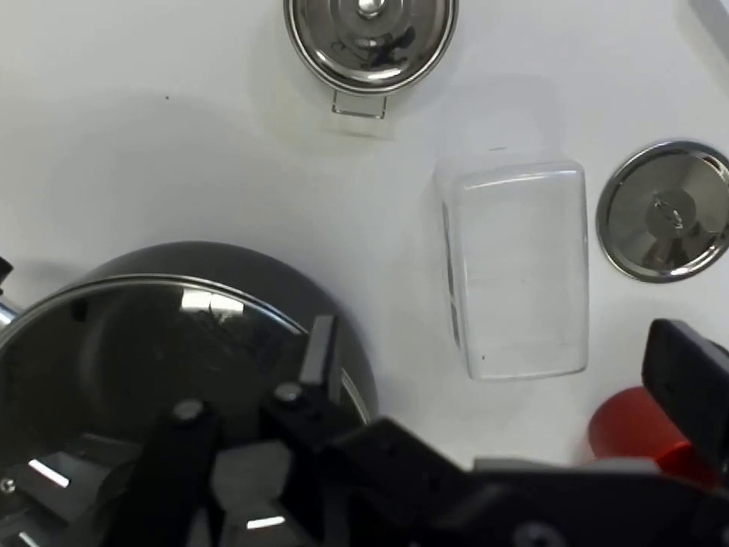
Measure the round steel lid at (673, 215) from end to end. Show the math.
Physical size ≈ 9.8 cm
Opposite edges: (623, 165), (717, 259)
Apparent size = √((717 − 623)² + (259 − 165)²) = 133 px
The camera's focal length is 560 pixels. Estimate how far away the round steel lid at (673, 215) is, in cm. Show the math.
Distance = focal length × physical size ÷ apparent size = 560 × 9.8 ÷ 133 = 41.3 cm
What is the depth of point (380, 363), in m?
0.428
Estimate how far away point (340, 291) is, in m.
0.411
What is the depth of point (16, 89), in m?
0.370
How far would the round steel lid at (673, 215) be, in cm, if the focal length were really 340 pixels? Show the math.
Distance = focal length × physical size ÷ apparent size = 340 × 9.8 ÷ 133 = 25.1 cm
